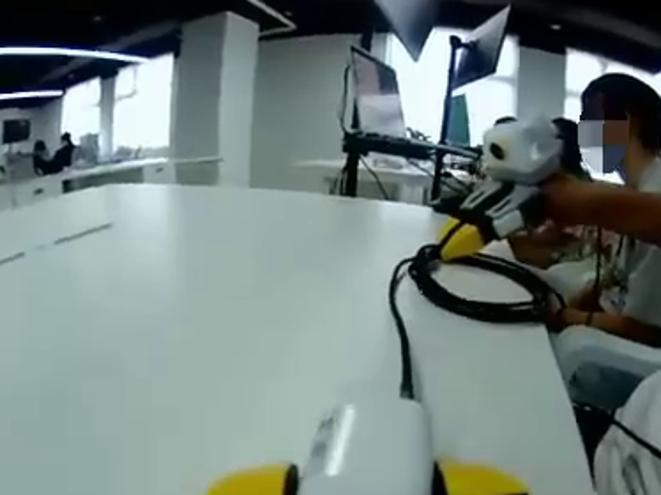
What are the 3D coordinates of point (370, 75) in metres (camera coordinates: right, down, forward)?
(0.101, -0.481, 0.951)

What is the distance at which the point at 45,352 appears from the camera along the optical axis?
178 millimetres

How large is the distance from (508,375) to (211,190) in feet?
2.827

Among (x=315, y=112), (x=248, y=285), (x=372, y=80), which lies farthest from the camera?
(x=315, y=112)

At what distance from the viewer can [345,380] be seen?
7.23 inches

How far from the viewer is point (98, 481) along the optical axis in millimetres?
101

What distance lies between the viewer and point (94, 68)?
4942mm

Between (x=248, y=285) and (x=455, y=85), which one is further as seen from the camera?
(x=455, y=85)

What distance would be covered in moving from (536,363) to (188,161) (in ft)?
13.592

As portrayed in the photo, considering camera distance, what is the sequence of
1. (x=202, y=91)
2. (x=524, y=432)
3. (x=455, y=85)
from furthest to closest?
(x=202, y=91), (x=455, y=85), (x=524, y=432)

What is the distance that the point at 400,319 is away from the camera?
24.7 centimetres

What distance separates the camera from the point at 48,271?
313 mm

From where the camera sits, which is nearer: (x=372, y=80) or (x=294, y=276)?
(x=294, y=276)

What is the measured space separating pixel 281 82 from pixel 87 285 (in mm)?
5371

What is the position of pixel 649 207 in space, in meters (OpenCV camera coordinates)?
(0.366, -0.060, 0.312)

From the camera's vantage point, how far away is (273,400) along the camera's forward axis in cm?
16.4

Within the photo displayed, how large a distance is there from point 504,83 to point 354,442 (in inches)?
199.18

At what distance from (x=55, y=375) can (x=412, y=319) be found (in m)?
0.240

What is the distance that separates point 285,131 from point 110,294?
5190mm

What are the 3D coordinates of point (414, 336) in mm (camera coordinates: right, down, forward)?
(54, 57, 232)

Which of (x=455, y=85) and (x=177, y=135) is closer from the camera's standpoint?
(x=455, y=85)

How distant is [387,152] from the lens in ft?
3.117

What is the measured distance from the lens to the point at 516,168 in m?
0.365
